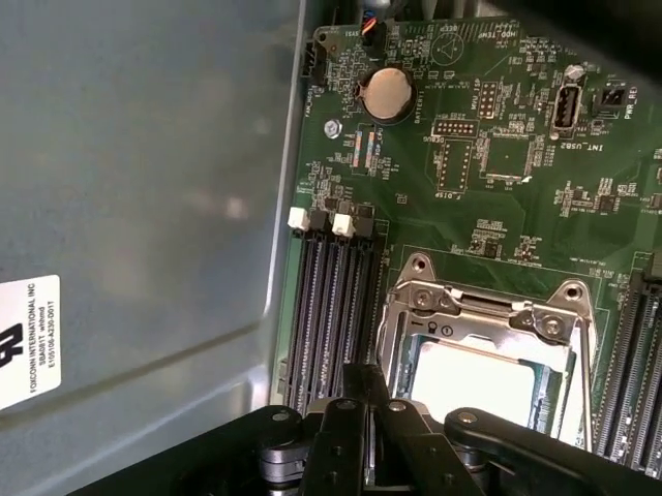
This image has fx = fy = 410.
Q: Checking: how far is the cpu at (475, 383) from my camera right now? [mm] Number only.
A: 152
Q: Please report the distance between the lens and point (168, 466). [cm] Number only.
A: 8.5
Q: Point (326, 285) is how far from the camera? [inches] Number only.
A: 7.1
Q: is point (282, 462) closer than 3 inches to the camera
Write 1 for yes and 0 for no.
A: 0
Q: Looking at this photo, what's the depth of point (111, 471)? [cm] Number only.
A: 12.9
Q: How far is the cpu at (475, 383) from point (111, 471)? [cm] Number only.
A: 12.8
